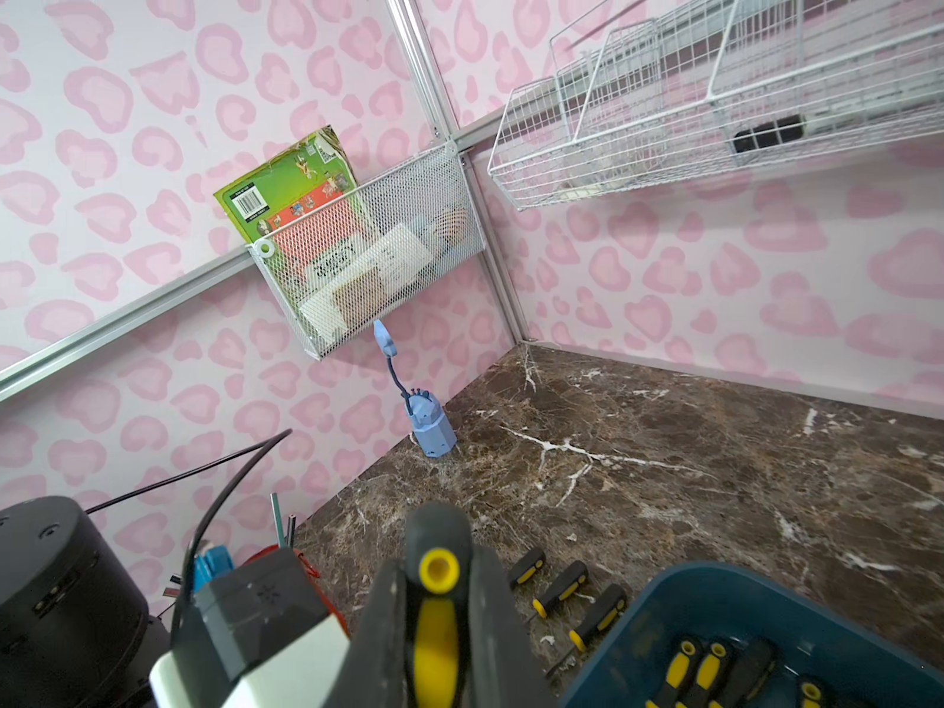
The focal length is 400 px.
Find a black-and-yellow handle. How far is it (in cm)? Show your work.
Location: (569, 581)
Endpoints: (535, 610), (586, 566)
Size in pixels = √((586 − 535)² + (610 − 566)²) = 67 px
Physical size ≈ 6.1 cm
Depth = focal length × physical size / size in pixels = 400 × 6.1 / 67 = 36.4 cm
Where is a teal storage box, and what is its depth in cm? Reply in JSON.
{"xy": [706, 600], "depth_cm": 30.0}
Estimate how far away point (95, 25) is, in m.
0.501
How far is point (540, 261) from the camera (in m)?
0.734
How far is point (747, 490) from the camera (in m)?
0.387
